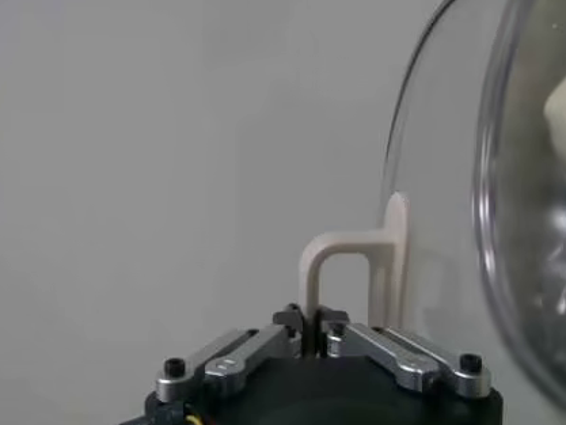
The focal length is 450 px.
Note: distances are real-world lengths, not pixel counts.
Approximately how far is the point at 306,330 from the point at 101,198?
0.40 metres

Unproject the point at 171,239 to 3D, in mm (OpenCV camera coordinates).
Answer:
(-135, 33, 541)

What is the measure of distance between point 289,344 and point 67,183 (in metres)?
0.44

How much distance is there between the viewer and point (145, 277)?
548mm

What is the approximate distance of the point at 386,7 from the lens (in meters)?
0.48

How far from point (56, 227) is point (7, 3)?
263 mm

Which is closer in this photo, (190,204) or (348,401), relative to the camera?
(348,401)

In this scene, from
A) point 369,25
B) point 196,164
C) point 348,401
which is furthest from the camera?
point 196,164

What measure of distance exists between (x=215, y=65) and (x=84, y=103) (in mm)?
161

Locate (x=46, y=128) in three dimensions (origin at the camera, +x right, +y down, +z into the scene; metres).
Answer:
(-0.282, -0.100, 0.530)

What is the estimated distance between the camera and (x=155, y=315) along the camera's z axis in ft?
1.81

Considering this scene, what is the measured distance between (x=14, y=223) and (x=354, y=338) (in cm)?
51.6

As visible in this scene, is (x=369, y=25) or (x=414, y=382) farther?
(x=369, y=25)

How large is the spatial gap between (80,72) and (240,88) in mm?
188

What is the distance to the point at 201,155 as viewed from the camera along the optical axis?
52.2 centimetres

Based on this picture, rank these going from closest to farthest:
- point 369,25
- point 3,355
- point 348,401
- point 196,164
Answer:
1. point 348,401
2. point 369,25
3. point 196,164
4. point 3,355

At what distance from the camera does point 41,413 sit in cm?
57.5

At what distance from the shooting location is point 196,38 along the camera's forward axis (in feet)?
1.63

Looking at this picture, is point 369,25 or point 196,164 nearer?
point 369,25

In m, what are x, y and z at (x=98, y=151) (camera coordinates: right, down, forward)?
(-0.220, -0.073, 0.531)

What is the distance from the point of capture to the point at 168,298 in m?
0.55

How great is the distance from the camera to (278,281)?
537 millimetres

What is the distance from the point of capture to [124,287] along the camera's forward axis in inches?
21.69
